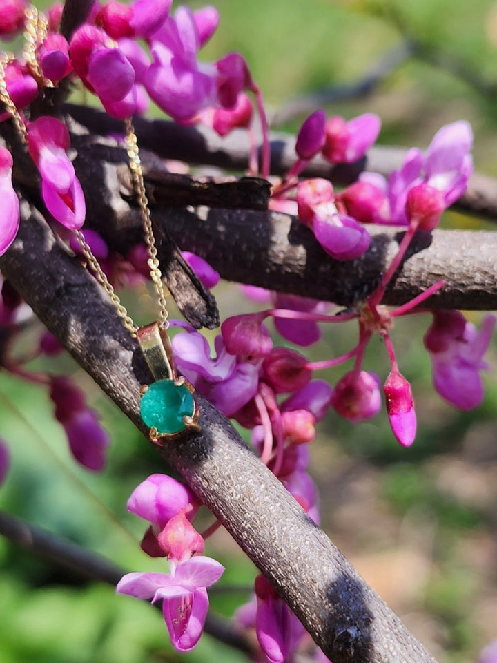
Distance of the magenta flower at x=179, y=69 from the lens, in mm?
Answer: Roughly 149 millimeters from the viewpoint.
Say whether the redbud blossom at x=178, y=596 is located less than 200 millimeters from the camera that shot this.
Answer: yep
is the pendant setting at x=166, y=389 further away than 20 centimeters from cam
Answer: nope
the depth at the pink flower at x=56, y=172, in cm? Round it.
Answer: The pink flower at x=56, y=172 sits about 13 centimeters away.
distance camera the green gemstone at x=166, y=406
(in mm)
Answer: That's 123 millimeters.
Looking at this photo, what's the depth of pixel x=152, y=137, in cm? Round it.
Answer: Looks like 17 centimeters.
